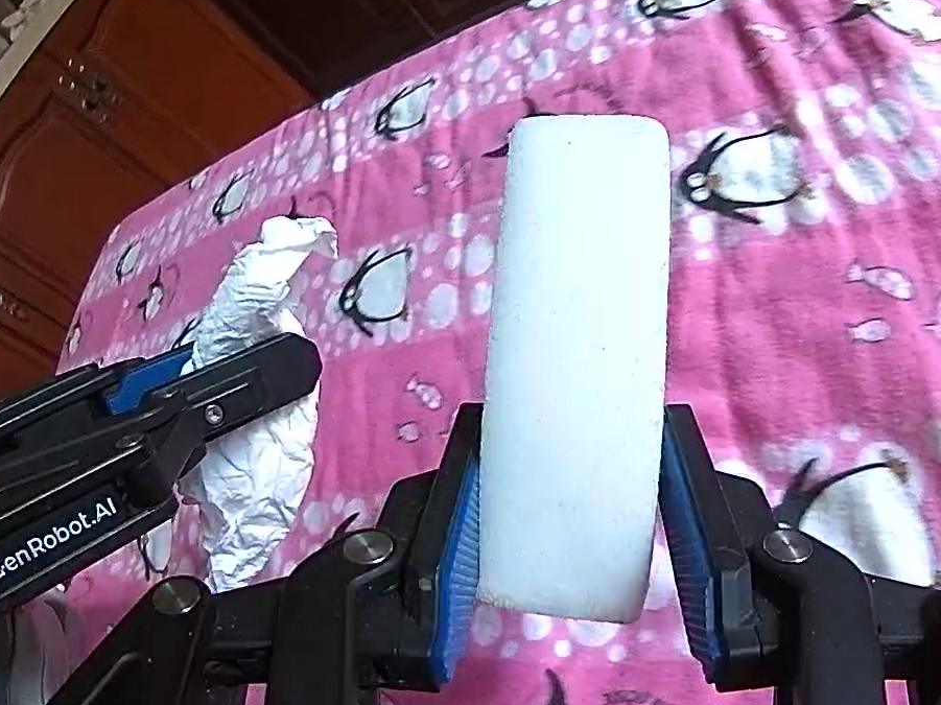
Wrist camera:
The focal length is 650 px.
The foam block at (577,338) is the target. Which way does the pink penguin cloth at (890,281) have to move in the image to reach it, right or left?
left
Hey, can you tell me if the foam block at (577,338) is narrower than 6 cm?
yes
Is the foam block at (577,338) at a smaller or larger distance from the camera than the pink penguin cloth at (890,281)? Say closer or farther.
closer
